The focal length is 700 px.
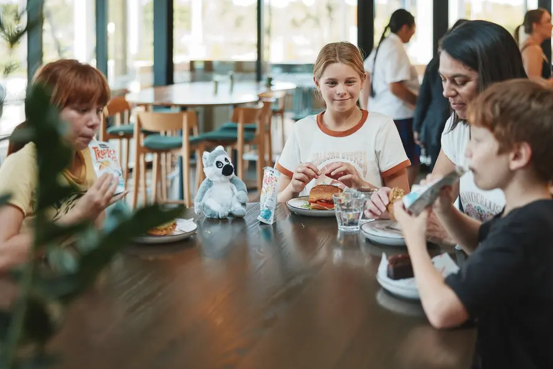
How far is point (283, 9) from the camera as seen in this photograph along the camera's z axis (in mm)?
9001

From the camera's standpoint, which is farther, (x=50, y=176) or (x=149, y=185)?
(x=149, y=185)

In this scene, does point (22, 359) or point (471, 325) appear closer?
point (22, 359)

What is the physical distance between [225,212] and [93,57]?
5.50 m

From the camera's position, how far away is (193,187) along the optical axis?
6.94 m

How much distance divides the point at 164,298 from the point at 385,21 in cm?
703

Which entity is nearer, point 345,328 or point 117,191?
point 345,328

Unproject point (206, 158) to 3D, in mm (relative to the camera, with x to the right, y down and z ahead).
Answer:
(-214, -81, 2152)

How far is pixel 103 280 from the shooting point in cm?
158

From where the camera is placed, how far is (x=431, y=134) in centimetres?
447

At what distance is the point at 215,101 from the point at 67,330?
182 inches

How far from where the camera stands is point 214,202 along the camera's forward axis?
2.20m

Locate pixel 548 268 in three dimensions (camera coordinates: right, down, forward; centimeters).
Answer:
(51, 16, 131)

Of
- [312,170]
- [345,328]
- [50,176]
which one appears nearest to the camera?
[50,176]

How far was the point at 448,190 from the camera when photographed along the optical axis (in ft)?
5.24

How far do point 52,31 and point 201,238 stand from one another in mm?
1462

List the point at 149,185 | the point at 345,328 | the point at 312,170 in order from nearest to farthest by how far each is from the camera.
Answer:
the point at 345,328 < the point at 312,170 < the point at 149,185

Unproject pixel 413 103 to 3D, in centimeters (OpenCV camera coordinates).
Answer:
(111, -66, 568)

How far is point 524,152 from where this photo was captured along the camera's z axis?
137 cm

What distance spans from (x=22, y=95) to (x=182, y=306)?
1000 millimetres

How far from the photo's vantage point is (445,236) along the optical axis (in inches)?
71.1

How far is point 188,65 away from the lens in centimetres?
869

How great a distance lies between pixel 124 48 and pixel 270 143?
6.85 ft
